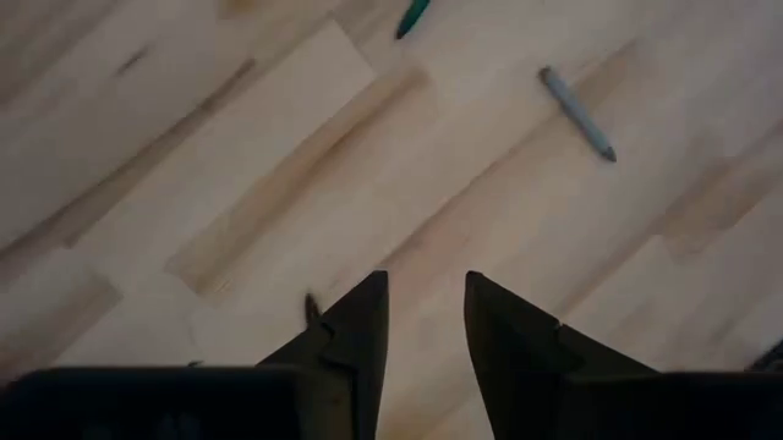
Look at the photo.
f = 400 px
Q1. Is the pointing axis of your fingers within 5 cm of the grey crayon seen at 575,110?
A1. nope

Q2. How far ahead, along the approach direction, is the grey crayon seen at 575,110 from the gripper fingers?
A2. 18.6 cm

